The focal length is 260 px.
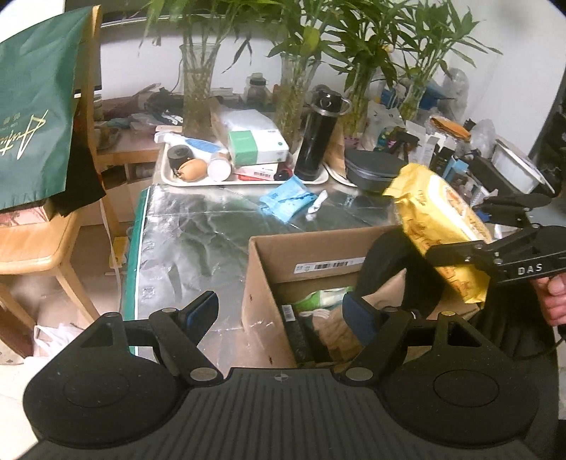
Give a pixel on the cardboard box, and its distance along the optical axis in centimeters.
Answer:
(269, 255), 30.1 centimeters

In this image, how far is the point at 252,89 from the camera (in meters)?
0.925

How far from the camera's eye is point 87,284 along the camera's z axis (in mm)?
791

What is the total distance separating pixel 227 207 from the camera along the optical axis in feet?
1.797

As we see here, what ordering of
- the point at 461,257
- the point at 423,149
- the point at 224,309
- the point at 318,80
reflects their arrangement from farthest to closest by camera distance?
the point at 318,80 > the point at 423,149 > the point at 224,309 > the point at 461,257

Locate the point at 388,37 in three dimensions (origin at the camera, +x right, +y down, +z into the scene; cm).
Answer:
(35.4, -65.1, 62.5)

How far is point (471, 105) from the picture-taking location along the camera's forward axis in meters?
1.111

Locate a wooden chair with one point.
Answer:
(32,248)

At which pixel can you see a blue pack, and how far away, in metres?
(287, 200), 0.574 metres

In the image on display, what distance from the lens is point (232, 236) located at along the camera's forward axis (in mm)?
496

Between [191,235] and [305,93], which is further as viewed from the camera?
[305,93]

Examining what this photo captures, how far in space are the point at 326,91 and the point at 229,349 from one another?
1.782 feet

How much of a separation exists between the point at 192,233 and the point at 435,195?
417 mm

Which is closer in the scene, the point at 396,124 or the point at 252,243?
the point at 252,243

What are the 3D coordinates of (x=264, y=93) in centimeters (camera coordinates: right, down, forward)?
(-6.7, -57.0, 93.9)

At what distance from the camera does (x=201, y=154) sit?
1.973 feet

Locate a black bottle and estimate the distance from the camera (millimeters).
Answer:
(315, 142), 596 millimeters

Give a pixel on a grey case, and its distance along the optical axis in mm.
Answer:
(371,166), 640 mm

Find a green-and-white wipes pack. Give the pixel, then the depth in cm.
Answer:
[322,297], 33.6 cm

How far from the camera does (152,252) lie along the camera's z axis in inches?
16.93

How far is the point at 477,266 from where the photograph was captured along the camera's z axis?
0.523 feet

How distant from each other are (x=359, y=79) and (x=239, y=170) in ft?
1.523

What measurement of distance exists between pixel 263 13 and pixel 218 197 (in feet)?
1.538
